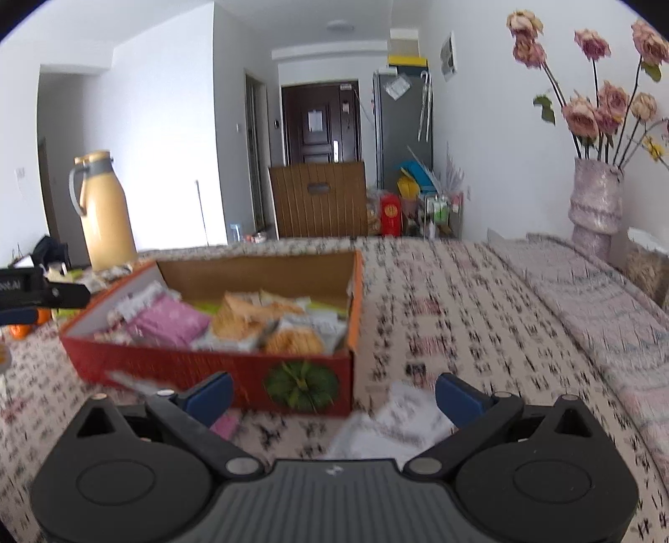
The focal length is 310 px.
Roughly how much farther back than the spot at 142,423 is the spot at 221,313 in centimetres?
The difference in camera distance, the spot at 221,313 minus the spot at 142,423, is 19.9 cm.
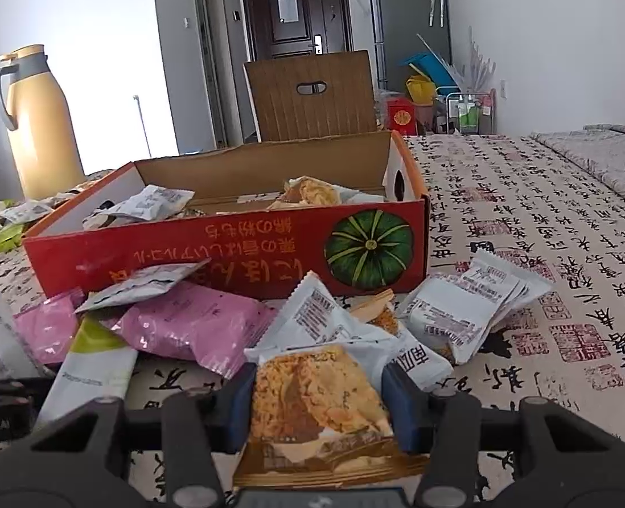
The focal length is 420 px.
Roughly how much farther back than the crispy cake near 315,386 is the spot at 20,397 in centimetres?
The difference in camera distance, the spot at 20,397 minus the crispy cake near 315,386, is 4.1 cm.
